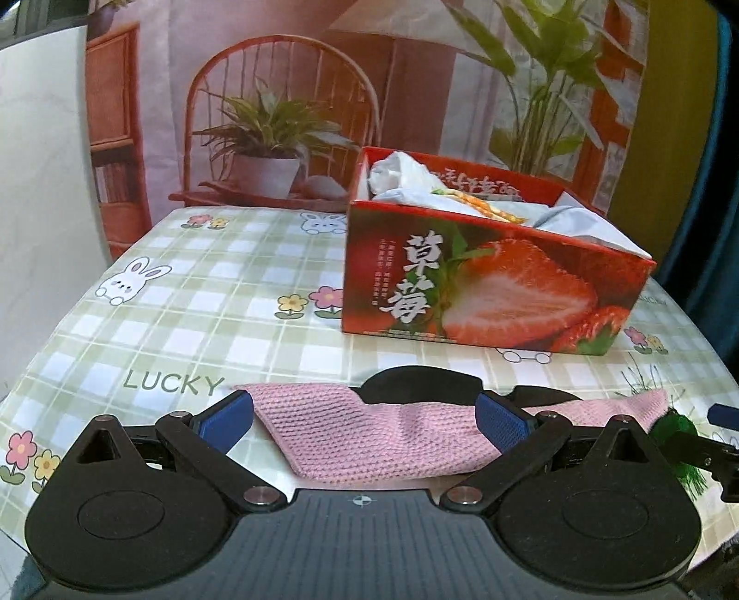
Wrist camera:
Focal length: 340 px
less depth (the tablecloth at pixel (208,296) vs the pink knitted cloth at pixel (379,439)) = the pink knitted cloth
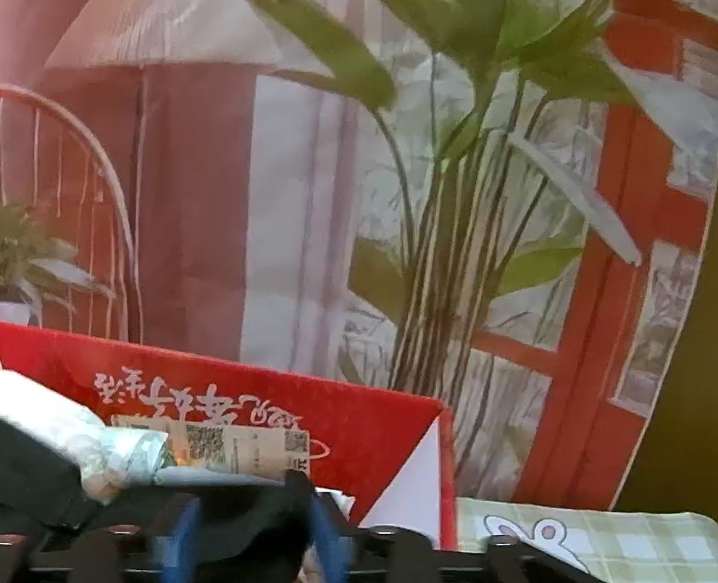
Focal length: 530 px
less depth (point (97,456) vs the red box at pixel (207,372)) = point (97,456)
